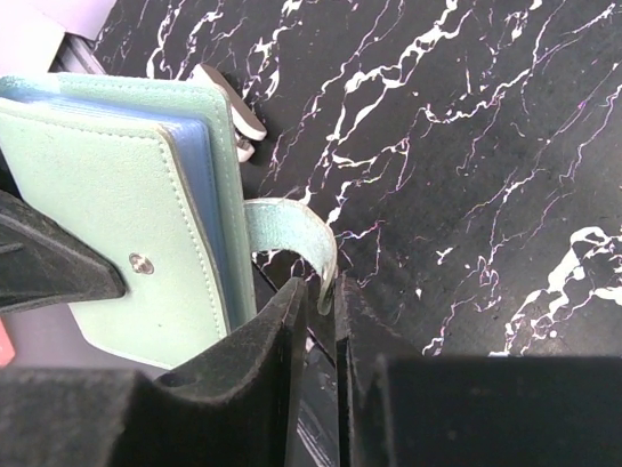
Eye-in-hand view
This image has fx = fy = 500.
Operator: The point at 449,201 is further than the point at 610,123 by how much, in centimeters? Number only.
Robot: 6.2
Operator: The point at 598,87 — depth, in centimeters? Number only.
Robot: 30.1
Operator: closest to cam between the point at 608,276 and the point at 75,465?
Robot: point at 75,465
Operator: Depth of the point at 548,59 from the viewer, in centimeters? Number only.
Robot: 31.9
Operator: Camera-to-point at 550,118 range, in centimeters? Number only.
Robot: 31.8
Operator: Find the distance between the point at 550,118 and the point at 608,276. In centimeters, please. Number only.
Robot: 10.9
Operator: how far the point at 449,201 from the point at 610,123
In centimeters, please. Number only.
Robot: 11.5
